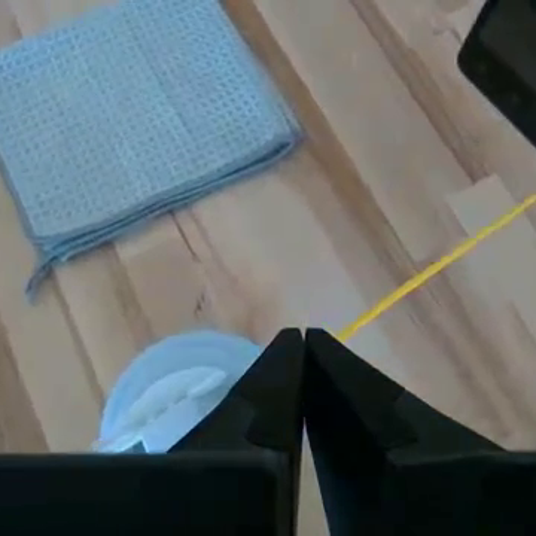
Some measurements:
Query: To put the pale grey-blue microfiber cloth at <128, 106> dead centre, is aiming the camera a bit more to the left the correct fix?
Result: yes
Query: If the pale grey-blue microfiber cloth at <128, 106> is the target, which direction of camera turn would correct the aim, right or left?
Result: left
